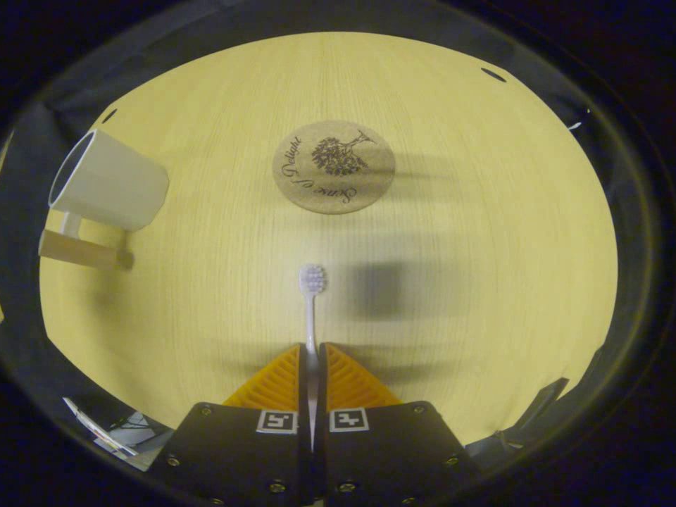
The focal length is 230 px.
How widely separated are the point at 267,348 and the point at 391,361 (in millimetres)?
96

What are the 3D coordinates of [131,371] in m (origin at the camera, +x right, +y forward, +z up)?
(-0.241, 0.154, -0.154)

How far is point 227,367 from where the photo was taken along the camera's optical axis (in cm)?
15.5

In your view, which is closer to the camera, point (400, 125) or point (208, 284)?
point (208, 284)

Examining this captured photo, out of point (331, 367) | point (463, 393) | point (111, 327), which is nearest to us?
point (331, 367)

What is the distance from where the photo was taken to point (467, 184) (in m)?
0.180

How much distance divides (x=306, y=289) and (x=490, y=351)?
0.169 m

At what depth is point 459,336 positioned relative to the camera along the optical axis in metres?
0.155

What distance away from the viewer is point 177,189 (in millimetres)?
189

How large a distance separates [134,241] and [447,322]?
31.6 centimetres

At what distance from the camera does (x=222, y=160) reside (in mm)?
192

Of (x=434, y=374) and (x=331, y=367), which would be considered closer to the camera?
(x=331, y=367)

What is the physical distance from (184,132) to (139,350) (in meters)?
0.302

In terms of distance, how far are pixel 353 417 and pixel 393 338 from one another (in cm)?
9.8

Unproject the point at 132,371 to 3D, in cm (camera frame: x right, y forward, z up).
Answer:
(-23.9, 15.4, -15.3)

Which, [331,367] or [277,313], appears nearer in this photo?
[331,367]

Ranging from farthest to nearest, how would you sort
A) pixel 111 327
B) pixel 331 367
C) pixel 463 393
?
pixel 111 327
pixel 463 393
pixel 331 367

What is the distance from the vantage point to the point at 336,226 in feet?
0.575

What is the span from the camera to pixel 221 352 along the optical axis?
0.158m

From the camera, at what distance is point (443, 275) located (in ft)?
0.540

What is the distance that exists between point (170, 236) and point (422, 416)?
0.243m

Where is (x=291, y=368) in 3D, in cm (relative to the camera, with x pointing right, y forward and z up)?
(-2.4, 11.2, -7.2)

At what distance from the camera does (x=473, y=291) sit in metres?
0.161
